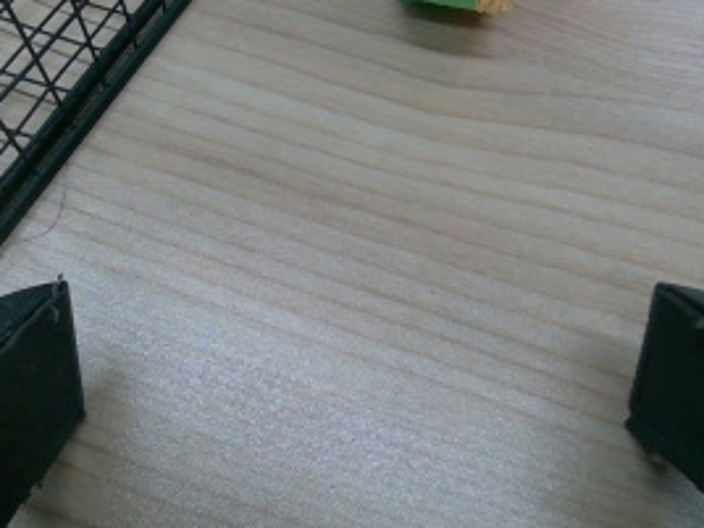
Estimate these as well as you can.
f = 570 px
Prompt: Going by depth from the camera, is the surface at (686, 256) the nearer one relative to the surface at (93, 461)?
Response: no

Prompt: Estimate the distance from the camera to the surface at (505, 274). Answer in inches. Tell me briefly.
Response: Its depth is about 4 in.

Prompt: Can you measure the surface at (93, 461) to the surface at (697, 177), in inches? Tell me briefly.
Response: About 5 in apart.

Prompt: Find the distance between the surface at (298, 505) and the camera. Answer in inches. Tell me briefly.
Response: Close to 3 in.

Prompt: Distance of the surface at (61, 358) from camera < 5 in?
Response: yes

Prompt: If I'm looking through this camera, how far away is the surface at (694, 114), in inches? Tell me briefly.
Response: I'd say 5 in.

